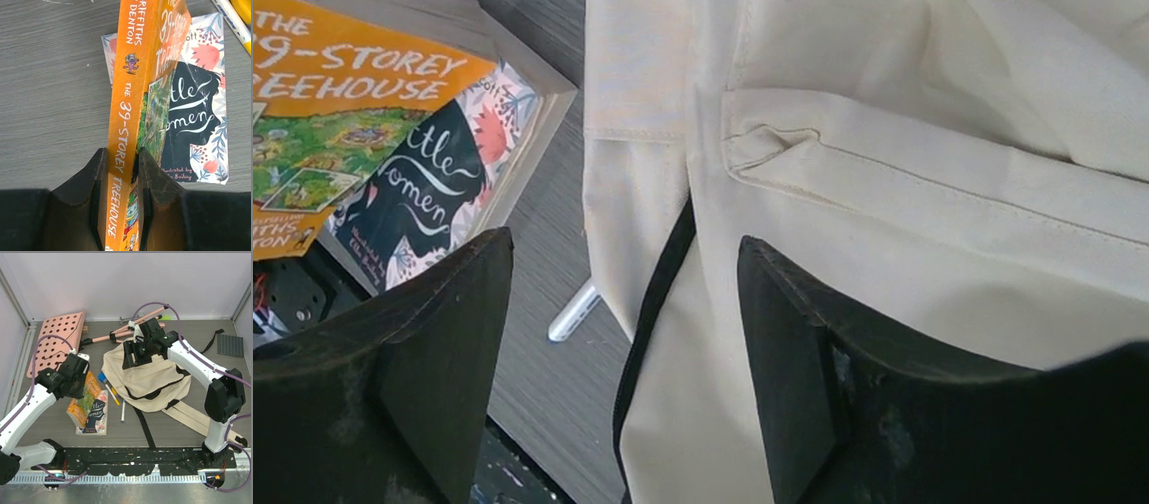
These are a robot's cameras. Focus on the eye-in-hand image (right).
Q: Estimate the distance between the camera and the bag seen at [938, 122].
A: 21.5 cm
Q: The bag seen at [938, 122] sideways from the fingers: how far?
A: Right 11.5 cm
